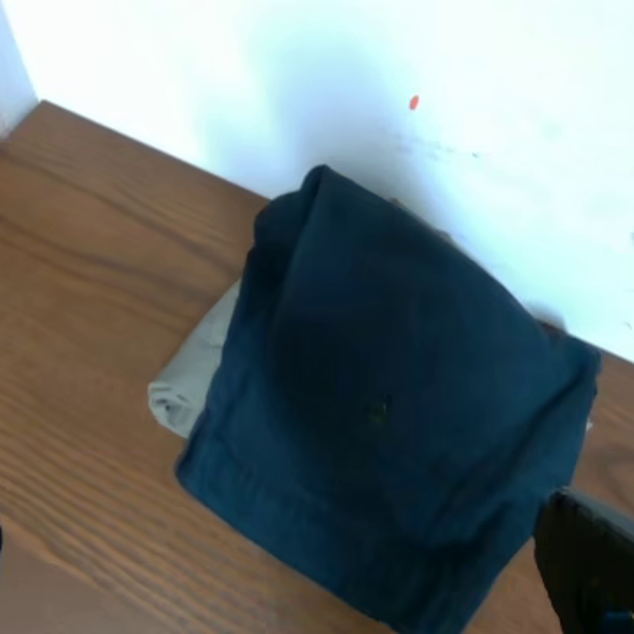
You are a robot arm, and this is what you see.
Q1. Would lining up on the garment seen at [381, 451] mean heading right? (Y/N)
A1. Y

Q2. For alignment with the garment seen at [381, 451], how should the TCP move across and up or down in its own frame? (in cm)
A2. right 7.4 / down 17.4

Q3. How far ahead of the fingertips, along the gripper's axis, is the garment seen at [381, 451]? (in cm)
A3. 23.0

